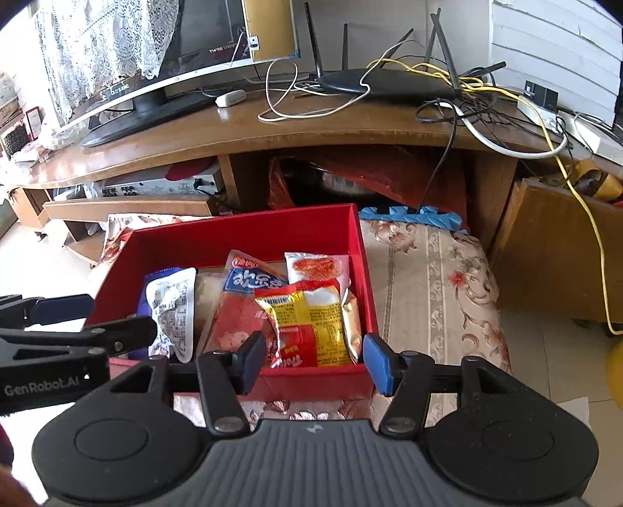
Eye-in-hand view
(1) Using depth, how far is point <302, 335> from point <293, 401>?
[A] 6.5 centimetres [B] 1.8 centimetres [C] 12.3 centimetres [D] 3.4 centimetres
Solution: [A] 6.5 centimetres
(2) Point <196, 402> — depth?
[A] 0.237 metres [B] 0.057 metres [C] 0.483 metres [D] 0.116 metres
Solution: [A] 0.237 metres
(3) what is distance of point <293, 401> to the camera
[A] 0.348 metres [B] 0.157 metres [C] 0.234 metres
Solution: [C] 0.234 metres
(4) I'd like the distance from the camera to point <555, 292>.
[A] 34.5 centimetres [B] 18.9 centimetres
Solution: [A] 34.5 centimetres
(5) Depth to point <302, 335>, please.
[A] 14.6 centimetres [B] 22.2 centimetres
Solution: [B] 22.2 centimetres
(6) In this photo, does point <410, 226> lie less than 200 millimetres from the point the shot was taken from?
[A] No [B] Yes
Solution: [A] No
